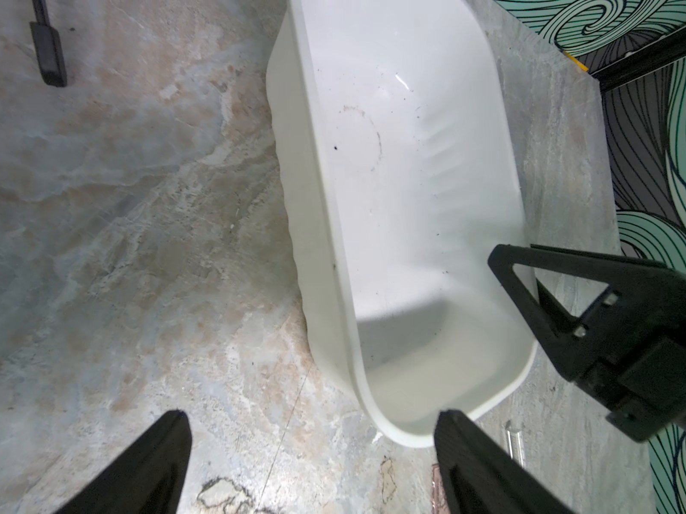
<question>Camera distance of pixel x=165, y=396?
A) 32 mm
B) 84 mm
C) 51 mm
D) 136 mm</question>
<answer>D</answer>
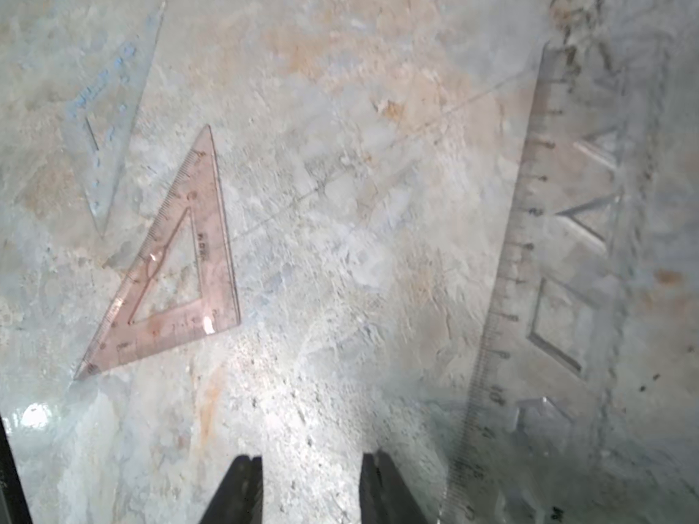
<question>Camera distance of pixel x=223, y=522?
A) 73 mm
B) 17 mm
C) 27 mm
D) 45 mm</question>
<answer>A</answer>
